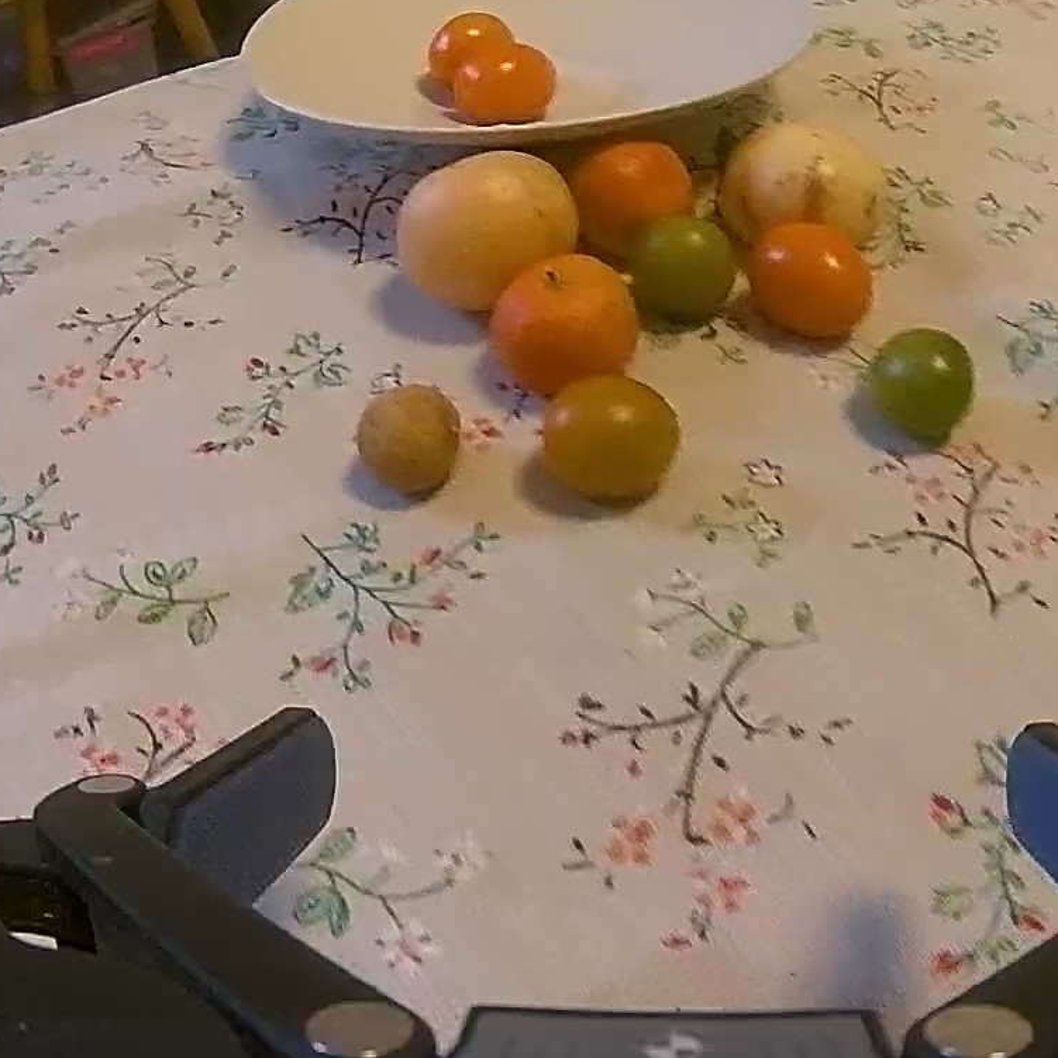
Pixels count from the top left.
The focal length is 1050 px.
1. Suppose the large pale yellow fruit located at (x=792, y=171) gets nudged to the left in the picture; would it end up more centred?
Yes.
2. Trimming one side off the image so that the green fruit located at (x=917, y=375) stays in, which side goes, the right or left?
Left.
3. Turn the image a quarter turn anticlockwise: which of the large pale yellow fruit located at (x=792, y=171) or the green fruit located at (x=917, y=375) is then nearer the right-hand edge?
The green fruit.
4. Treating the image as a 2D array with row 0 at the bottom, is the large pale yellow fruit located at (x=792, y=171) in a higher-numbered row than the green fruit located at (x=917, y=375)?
Yes.
